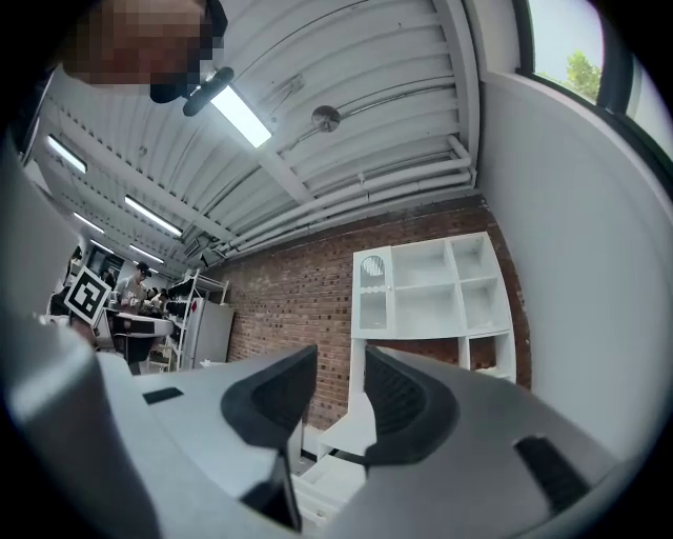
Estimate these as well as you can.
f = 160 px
Estimate the camera's range to the surface at (258, 174).
A. 5.8 ft
B. 10.0 ft
-> A
Compare the surface at (325, 370) with the surface at (222, 213): which one is closer to the camera?
A. the surface at (222, 213)
B. the surface at (325, 370)
-> B
how far away is the surface at (274, 340) from the camera in this shot
A. 5.8 ft
B. 3.2 ft
-> A
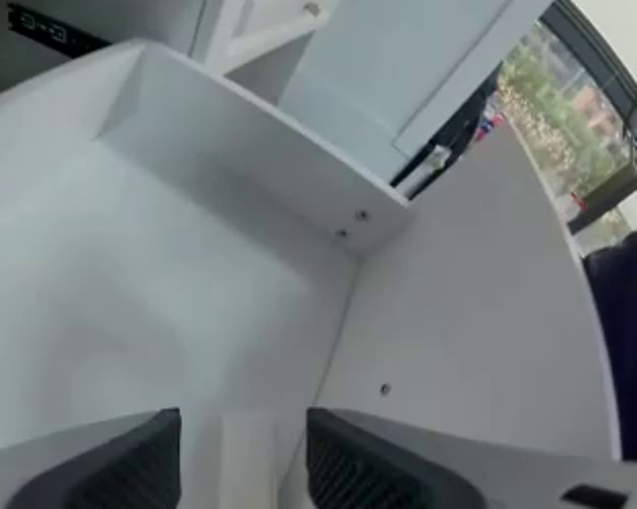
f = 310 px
Estimate the camera's range to the open white desk drawer at (33, 287).
A. 0.5 ft
B. 0.2 ft
-> A
Compare the surface at (192, 264) with the surface at (127, 389): which one is closer to the camera?
A. the surface at (127, 389)
B. the surface at (192, 264)
-> A
how far away is the surface at (162, 307) from the camera in this shot
A. 1.3 ft
B. 0.9 ft
C. 0.6 ft
-> C
